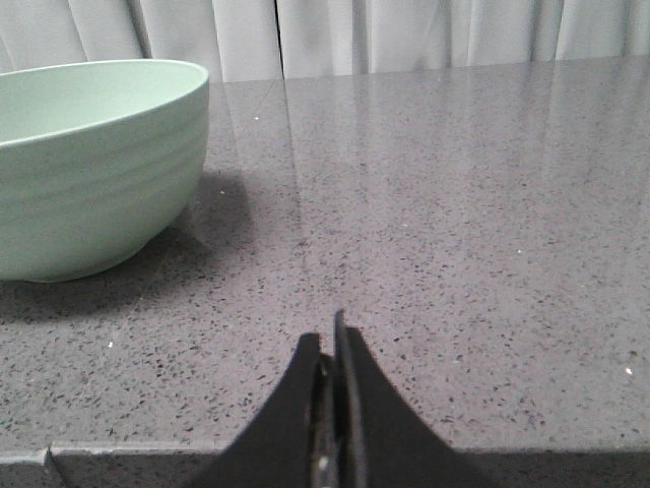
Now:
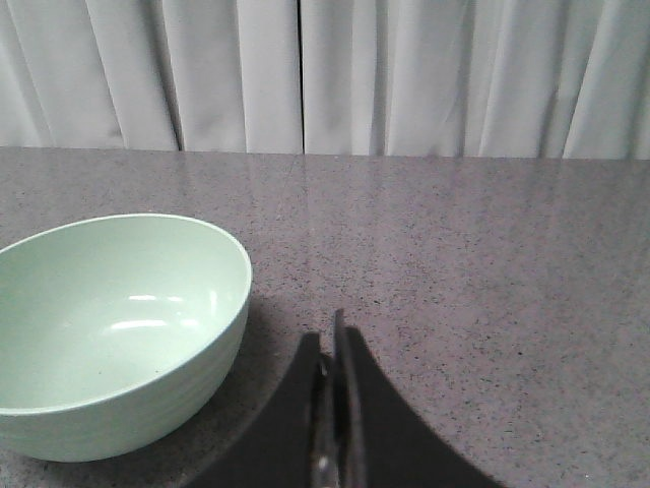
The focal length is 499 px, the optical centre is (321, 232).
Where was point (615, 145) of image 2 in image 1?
[610, 42]
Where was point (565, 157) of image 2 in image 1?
[557, 58]
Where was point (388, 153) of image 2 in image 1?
[372, 70]
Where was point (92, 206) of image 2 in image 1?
hidden
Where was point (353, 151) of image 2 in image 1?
[336, 72]
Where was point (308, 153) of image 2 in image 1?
[288, 77]
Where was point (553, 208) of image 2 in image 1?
[548, 92]
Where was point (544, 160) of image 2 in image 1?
[536, 63]
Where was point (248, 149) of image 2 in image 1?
[224, 78]
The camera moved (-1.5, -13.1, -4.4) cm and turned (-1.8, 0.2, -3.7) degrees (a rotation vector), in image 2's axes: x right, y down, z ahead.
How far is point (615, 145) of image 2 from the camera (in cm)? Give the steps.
Match in image 1: (610, 42)
Lens distortion: small
Without the rotation = (610, 42) rotated by (1.8, -0.2, 3.7) degrees = (623, 44)
Parallax in y = 44 − 145 = -101 px
Pixels from centre = 44 − 232 = -188 px
Depth = (focal length × move down − pixels from centre × move ahead) / parallax = (499 × (-13.1) − (-188) × (-4.4)) / (-101) = (-6536.9 − 827.2) / (-101) = -7364.1 / (-101) = 72.9 cm
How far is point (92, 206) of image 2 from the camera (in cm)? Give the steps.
Match in image 1: hidden, so can't triangulate
Estimated depth ≈ 63.3 cm
